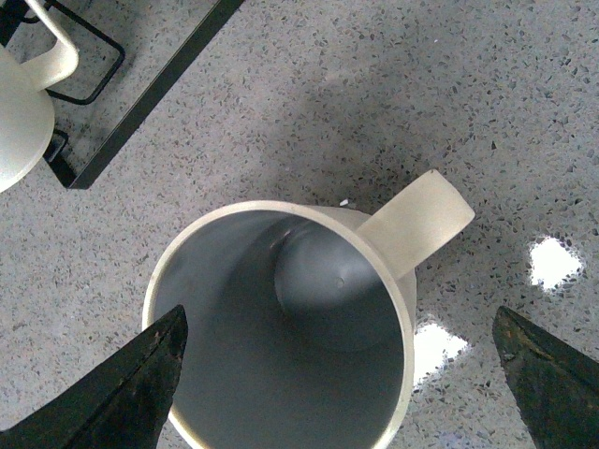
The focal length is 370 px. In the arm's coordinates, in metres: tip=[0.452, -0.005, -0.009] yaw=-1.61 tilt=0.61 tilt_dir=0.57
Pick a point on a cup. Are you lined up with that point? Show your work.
Cup: pixel (282, 310)
Where the gripper would land if lowered straight down: (384, 267)
Error right in the picture ≈ -0.054 m
Error up in the picture ≈ -0.026 m
Picture right, in the arm's axes = (cos(yaw), sin(yaw)) = (cos(-1.61), sin(-1.61)) = (-0.039, -0.999)
Picture up, in the arm's axes = (-sin(yaw), cos(yaw)) = (0.999, -0.039)
Move = error right × picture right + error up × picture up = -0.054 × (-0.039, -0.999) + (-0.026) × (0.999, -0.039) = (-0.024, 0.055) m
Goal = tip + move = (0.452, -0.005) + (-0.024, 0.055) = (0.428, 0.050) m
Distance to move = √((-0.024)² + 0.055²) = 0.060 m
Lined up (within 0.02 m)? 0.060 ≥ 0.02, so no
